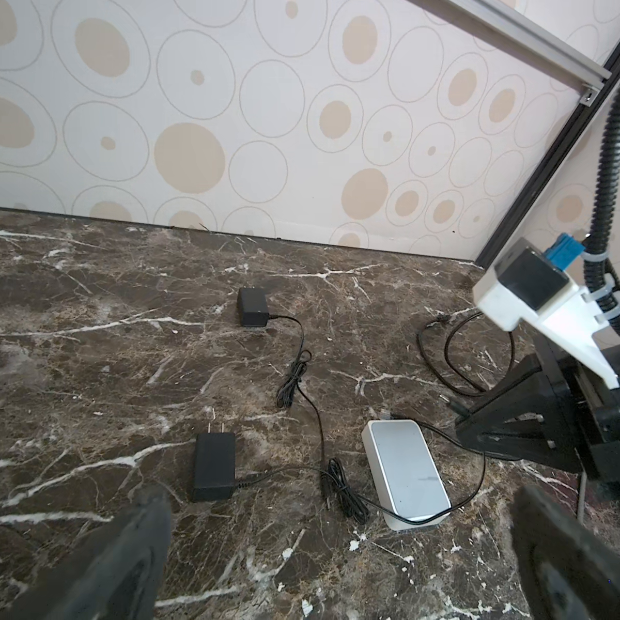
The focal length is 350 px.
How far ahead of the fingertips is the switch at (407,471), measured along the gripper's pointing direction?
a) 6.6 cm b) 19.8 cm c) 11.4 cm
b
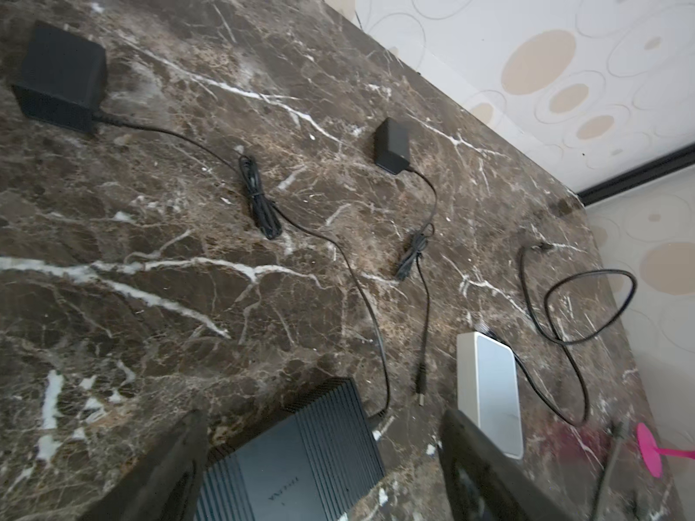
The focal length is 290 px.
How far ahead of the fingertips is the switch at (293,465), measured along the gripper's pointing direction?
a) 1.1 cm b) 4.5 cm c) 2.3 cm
b
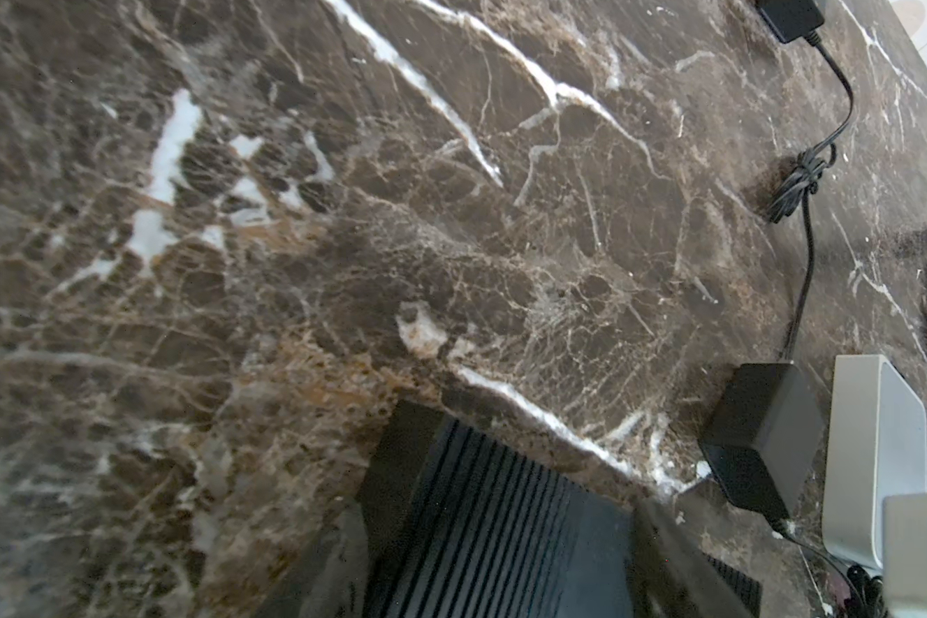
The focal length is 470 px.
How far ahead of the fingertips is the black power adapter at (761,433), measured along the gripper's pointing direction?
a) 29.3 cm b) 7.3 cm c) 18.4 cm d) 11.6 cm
b
